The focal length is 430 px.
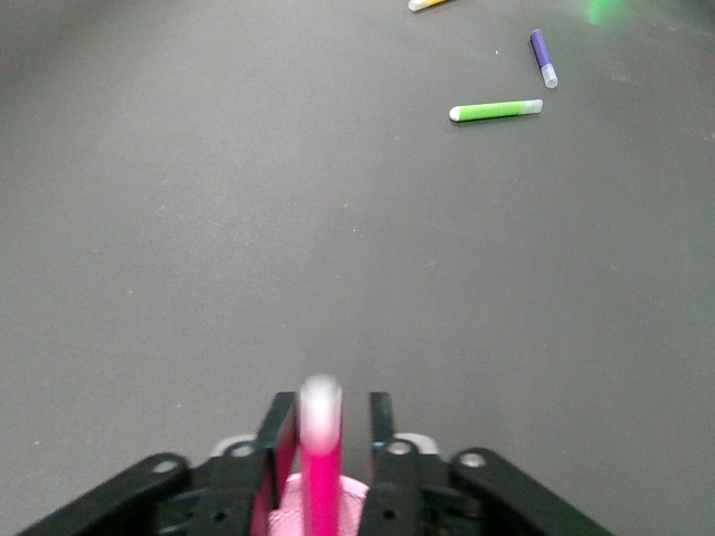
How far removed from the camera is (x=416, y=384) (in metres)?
0.306

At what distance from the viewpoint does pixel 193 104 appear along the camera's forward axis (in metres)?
0.422

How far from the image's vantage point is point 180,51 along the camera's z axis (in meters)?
0.464

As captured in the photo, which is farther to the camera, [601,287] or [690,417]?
[601,287]

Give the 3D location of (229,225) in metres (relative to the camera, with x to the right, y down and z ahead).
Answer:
(-0.106, -0.039, 0.351)

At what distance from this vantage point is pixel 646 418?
32.6cm

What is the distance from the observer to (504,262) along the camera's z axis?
387mm

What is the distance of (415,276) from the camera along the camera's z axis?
0.359m

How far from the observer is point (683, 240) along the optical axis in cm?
45.4

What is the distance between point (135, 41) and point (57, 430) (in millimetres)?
404

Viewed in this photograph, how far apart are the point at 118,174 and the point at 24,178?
67mm

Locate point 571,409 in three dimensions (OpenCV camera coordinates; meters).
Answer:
(0.156, 0.101, 0.319)

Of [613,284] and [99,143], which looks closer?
[99,143]

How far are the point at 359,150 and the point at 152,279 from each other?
0.231m

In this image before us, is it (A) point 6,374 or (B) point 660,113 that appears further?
(B) point 660,113

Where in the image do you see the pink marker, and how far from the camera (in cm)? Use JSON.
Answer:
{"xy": [322, 469], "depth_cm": 15.0}

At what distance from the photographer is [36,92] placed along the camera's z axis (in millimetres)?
390

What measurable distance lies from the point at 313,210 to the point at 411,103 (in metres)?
0.210
